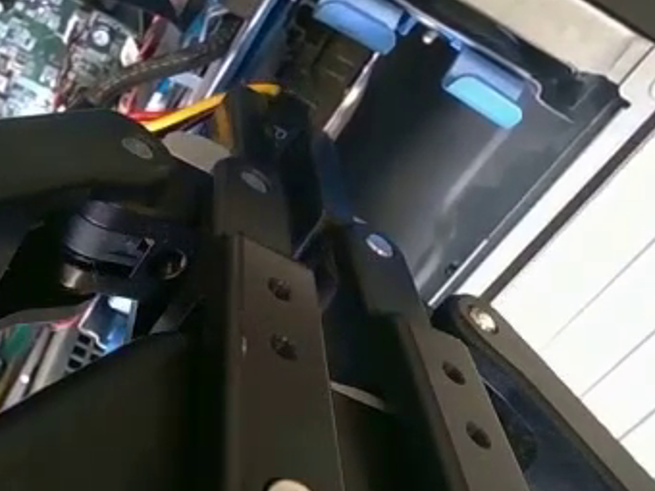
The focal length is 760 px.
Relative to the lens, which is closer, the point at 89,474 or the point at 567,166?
the point at 89,474

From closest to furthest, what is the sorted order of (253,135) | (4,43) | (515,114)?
1. (253,135)
2. (515,114)
3. (4,43)

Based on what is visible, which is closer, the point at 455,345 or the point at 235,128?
the point at 455,345

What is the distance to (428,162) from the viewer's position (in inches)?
8.49

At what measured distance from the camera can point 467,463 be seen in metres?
0.082

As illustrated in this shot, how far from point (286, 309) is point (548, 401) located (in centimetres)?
4.2

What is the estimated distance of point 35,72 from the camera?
0.967 feet

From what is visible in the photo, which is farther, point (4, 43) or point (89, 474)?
point (4, 43)

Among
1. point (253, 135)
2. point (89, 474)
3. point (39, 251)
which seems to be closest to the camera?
point (89, 474)

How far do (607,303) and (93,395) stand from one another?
1.182 ft

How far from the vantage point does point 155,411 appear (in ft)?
0.254

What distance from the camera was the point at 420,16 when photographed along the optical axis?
0.152m

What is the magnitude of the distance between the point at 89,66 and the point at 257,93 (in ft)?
0.580

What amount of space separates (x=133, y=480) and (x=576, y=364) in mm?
382

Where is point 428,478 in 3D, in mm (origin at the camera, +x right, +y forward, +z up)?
(10, 83, -24)

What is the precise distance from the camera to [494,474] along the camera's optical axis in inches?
3.28

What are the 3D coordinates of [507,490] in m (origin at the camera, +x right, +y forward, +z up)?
(0.018, 0.082, -0.025)

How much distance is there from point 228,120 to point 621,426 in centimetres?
37.9

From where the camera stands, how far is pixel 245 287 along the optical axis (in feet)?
0.293

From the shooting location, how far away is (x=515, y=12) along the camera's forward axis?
0.136 m

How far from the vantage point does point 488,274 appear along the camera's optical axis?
6.82 inches

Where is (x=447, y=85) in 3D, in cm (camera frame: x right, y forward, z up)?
(2.4, 15.4, 3.2)

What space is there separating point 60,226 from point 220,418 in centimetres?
4.2
